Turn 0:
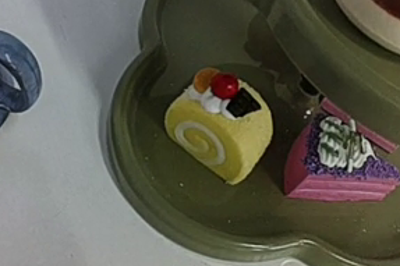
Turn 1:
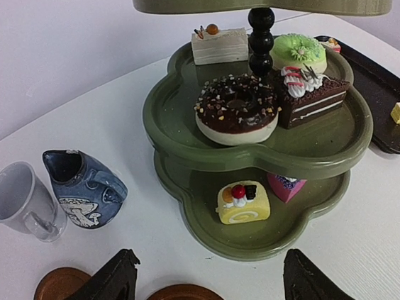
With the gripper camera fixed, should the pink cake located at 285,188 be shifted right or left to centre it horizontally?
left
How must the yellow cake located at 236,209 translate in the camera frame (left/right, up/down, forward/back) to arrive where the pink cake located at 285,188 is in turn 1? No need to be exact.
right: 6 cm, up: 2 cm and forward: 3 cm
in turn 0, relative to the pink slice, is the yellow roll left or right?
left
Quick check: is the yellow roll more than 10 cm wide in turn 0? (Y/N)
N
